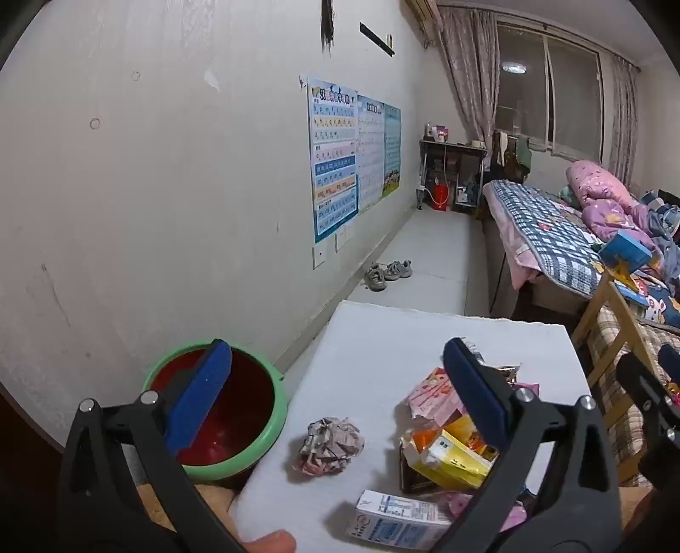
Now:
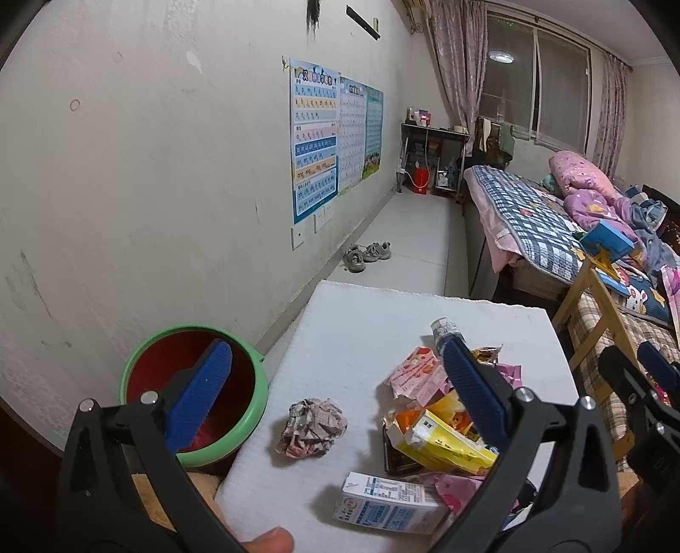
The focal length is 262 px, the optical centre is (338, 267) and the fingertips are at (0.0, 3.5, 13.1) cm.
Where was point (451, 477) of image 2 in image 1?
[465, 496]
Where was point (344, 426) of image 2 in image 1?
[361, 445]
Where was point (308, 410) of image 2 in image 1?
[326, 429]
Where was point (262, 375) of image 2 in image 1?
[281, 394]
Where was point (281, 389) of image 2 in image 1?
[301, 408]
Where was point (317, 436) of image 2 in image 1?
[334, 454]
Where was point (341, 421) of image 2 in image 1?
[358, 440]
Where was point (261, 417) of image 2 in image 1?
[279, 434]
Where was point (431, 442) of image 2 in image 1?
[446, 462]
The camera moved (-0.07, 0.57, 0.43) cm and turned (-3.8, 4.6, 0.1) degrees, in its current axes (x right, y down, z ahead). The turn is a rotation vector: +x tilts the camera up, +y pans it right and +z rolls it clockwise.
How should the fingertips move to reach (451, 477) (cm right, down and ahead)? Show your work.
In image 1: (465, 496)
Lens distortion: too large to triangulate
Estimated depth ≈ 18.3 cm
Right of the camera ≈ 11.5 cm
Down from the camera ≈ 21.3 cm
From the fingertips = (right, down, depth) - fingertips = (11.5, 21.3, 18.3) - (0.0, 3.5, 13.1) = (11.5, 17.8, 5.2) cm
Would the fingertips close on that exact spot? no
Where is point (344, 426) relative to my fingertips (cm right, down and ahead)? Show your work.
In image 1: (361, 445)
Lens distortion: too large to triangulate
Estimated depth ≈ 25.6 cm
Right of the camera ≈ 0.6 cm
Down from the camera ≈ 17.9 cm
From the fingertips = (right, down, depth) - fingertips = (0.6, 17.9, 25.6) - (0.0, 3.5, 13.1) = (0.6, 14.4, 12.5) cm
Would the fingertips close on that exact spot? no
